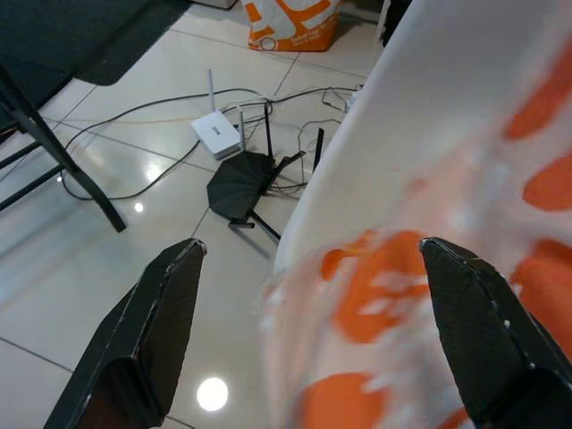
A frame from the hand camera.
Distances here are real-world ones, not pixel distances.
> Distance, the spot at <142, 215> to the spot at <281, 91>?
Around 22.8 inches.
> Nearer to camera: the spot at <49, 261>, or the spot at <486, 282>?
The spot at <486, 282>, I think.
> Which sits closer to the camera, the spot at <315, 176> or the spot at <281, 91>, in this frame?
It looks like the spot at <315, 176> is nearer.
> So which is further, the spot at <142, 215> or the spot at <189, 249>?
I'd go with the spot at <142, 215>.
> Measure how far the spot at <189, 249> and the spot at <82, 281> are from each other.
Estimated: 34.7 inches.
